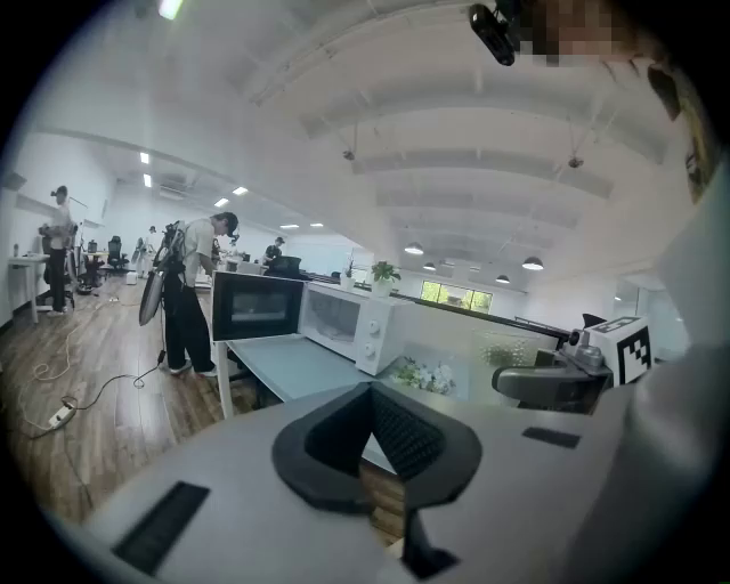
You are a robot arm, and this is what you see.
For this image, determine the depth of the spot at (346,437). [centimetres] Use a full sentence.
The distance between the camera and the spot at (346,437) comes out to 7.2cm.
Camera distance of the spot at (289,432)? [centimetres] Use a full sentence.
The estimated depth of the spot at (289,432) from the camera is 5.0cm.
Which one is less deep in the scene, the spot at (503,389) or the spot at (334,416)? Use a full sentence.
Looking at the spot at (503,389) and the spot at (334,416), what sits nearer the lens is the spot at (334,416).
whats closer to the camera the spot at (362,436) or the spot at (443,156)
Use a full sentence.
In this photo, of the spot at (362,436) and the spot at (443,156), the one closer to the camera is the spot at (362,436).
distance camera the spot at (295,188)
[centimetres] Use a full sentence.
The spot at (295,188) has a depth from the camera of 274.2cm.
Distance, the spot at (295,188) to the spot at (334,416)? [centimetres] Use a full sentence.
Taking depth into account, the spot at (295,188) and the spot at (334,416) are 356.8cm apart.
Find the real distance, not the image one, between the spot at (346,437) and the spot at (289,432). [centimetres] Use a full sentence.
The 3D distance between the spot at (346,437) and the spot at (289,432) comes to 3.6cm.
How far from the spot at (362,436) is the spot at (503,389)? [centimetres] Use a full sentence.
The vector from the spot at (503,389) to the spot at (362,436) has a length of 12.9cm.
